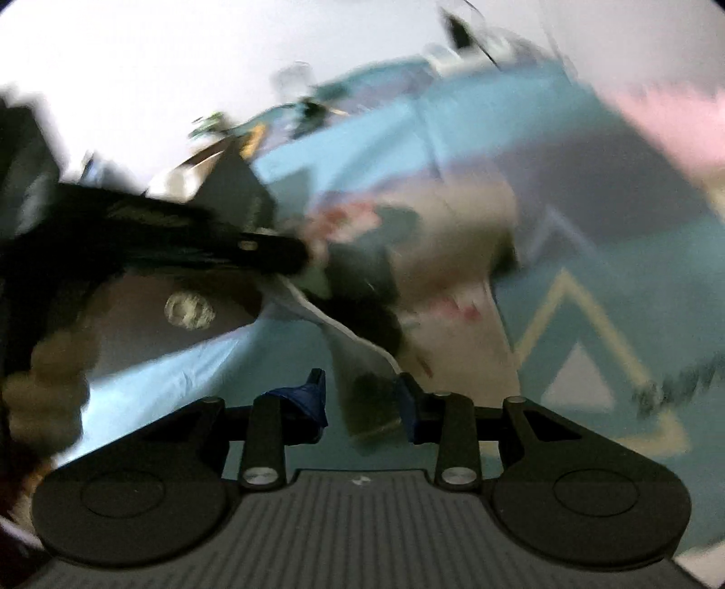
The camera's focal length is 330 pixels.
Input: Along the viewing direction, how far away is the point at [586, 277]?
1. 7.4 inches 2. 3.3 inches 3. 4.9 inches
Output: 1. 7.4 inches
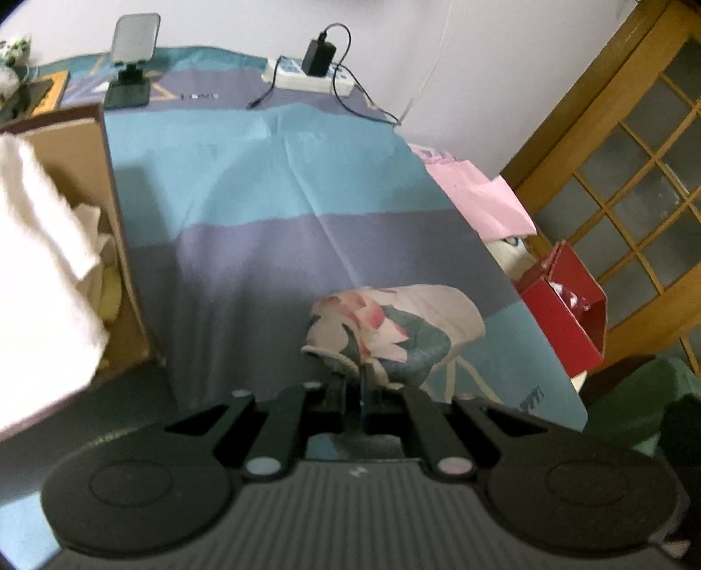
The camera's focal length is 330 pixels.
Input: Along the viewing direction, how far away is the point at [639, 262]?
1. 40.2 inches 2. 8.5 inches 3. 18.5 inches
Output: 1. 40.2 inches
